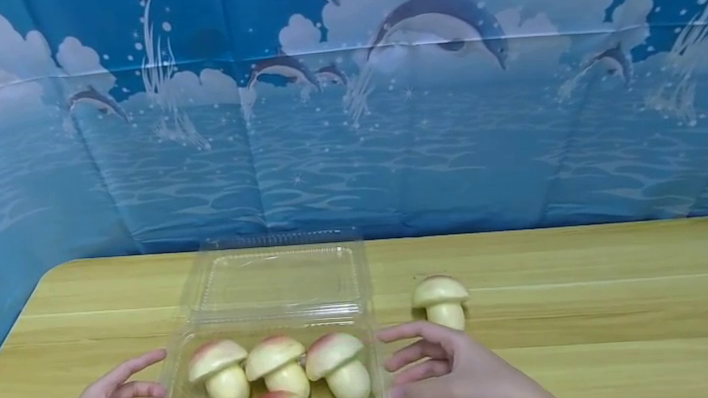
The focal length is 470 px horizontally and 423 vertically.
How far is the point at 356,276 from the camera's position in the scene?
627mm

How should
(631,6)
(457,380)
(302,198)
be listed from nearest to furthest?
(457,380), (631,6), (302,198)

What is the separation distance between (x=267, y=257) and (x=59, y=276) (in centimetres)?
31.0

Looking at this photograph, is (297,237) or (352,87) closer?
(352,87)

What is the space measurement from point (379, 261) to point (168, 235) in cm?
31.6

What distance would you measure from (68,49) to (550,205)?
0.644m

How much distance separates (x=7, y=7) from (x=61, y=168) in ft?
0.713

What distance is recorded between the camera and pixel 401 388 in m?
0.391

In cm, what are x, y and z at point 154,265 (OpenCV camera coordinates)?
(-29.6, 11.0, 68.2)

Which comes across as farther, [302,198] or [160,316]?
[302,198]

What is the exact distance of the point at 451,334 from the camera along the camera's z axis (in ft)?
1.358

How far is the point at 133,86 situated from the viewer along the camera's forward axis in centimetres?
52.2

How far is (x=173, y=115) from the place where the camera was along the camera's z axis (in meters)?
0.559

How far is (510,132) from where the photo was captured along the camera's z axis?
2.000 ft

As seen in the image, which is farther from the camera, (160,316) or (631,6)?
(160,316)

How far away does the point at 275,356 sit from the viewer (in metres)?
0.477

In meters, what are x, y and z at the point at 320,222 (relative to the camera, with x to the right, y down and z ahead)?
(-0.049, 0.039, 0.699)

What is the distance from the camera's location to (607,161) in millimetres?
643

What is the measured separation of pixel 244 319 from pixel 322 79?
1.100ft

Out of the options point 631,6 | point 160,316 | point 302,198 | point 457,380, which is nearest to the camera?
point 457,380

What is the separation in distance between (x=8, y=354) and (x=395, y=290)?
48.3 cm

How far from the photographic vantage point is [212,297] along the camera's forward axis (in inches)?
24.01

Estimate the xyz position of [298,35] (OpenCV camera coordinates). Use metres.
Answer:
(-0.060, -0.196, 0.505)
